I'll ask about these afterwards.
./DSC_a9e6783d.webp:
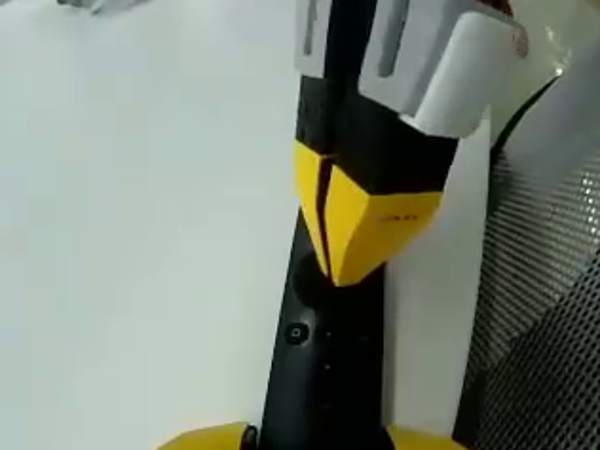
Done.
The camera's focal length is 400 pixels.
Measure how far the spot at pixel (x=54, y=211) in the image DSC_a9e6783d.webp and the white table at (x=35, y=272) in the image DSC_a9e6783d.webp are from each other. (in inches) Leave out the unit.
1.5
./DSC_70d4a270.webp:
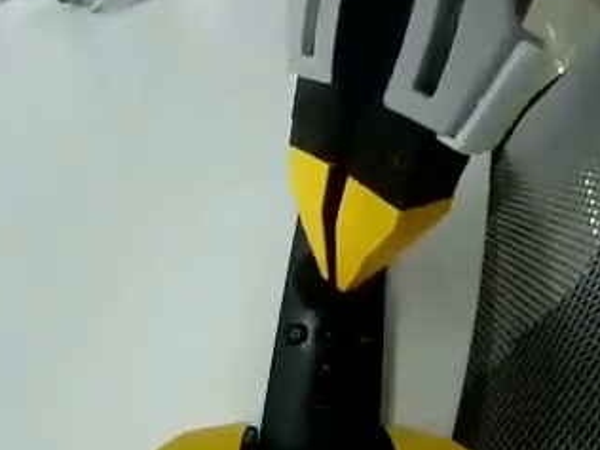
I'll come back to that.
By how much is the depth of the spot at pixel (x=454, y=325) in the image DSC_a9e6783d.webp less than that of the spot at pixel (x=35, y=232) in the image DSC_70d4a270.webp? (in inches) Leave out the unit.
1.4
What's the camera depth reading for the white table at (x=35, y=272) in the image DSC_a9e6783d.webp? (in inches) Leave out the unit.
6.5
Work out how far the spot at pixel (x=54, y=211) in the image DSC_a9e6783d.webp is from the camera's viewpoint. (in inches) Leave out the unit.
7.4
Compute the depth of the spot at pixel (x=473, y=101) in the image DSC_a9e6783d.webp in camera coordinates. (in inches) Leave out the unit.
3.0
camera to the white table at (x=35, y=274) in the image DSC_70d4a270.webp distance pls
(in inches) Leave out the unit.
6.5
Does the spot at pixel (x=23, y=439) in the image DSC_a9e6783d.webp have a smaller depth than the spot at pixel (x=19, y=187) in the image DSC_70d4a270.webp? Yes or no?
Yes
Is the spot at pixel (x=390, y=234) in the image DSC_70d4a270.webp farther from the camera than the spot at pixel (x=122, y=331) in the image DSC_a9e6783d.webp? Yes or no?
No
